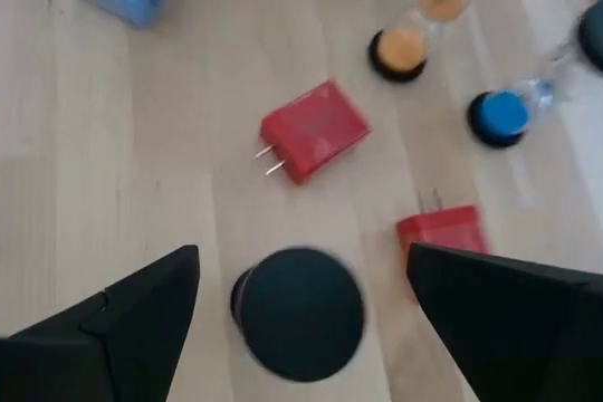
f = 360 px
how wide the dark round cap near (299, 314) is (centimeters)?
4 centimeters
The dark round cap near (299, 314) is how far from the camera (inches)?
5 inches
